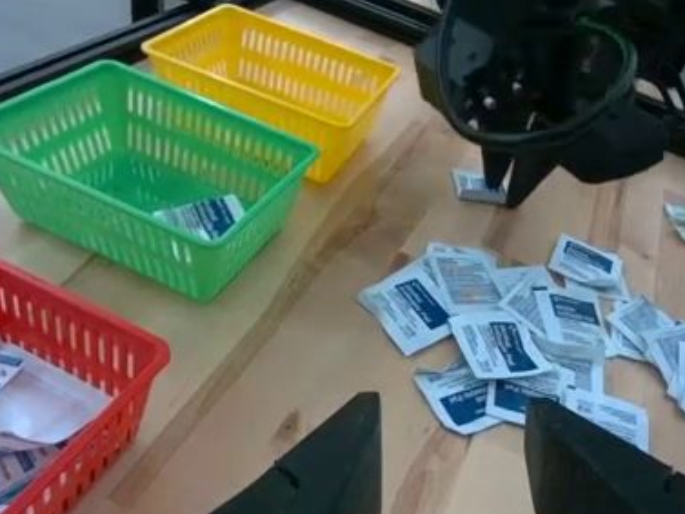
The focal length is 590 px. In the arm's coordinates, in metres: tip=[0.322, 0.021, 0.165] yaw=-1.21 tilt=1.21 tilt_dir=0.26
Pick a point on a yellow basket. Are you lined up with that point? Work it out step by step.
Yellow basket: pixel (275, 77)
Where the gripper would land, going straight down: below the picture
Offset right in the picture ≈ -0.094 m
Offset up in the picture ≈ 0.419 m
Picture right, in the arm's axes = (cos(yaw), sin(yaw)) = (cos(-1.21), sin(-1.21)) = (0.353, -0.936)
Picture up, in the arm's axes = (-sin(yaw), cos(yaw)) = (0.936, 0.353)
Move = offset right * picture right + offset up * picture up = -0.094 * (0.353, -0.936) + 0.419 * (0.936, 0.353) = (0.359, 0.236) m
Target = tip + move = (0.322, 0.021) + (0.359, 0.236) = (0.681, 0.257) m
Distance to move = sqrt(0.359^2 + 0.236^2) = 0.430 m
Lined up (within 0.02 m)? 0.430 >= 0.02, so no
